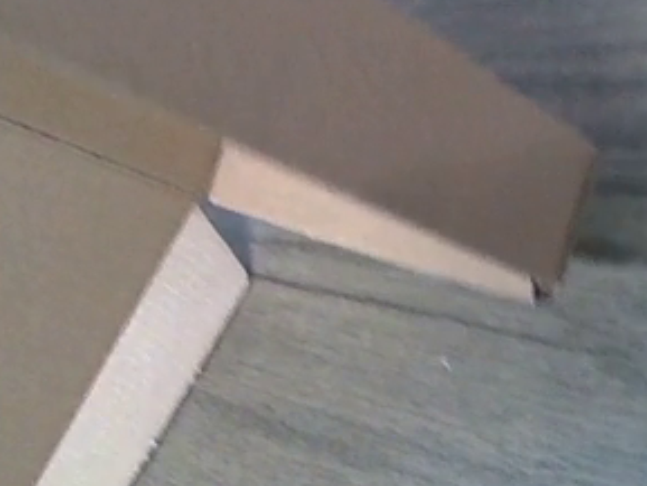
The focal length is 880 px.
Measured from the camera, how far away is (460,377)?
20.8cm

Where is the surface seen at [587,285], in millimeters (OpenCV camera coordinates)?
(58, 9, 190)

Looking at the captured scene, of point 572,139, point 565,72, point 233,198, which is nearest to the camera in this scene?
point 572,139

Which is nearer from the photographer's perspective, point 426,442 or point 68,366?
point 426,442

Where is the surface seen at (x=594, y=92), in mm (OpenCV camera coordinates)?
(63, -35, 200)

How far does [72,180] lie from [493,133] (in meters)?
0.121

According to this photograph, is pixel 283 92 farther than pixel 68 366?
No

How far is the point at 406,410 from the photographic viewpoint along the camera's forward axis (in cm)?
21.6

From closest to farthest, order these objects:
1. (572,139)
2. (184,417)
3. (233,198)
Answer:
(572,139)
(233,198)
(184,417)

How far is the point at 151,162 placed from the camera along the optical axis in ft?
0.787

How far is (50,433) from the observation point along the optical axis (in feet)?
0.878

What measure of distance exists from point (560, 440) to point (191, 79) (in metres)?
0.115

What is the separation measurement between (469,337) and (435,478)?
0.034 meters

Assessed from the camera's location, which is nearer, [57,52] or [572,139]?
[57,52]

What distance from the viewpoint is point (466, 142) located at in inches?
6.01

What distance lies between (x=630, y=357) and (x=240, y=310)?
127mm

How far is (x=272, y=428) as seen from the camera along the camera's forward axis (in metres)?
0.248

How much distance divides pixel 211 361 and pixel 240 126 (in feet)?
0.524

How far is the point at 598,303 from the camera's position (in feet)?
0.614

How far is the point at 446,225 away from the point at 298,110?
0.120 ft

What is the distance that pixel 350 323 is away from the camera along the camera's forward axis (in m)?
0.237

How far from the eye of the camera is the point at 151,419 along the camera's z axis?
11.01 inches

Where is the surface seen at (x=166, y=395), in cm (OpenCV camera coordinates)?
(-4.9, 4.8, 27.8)
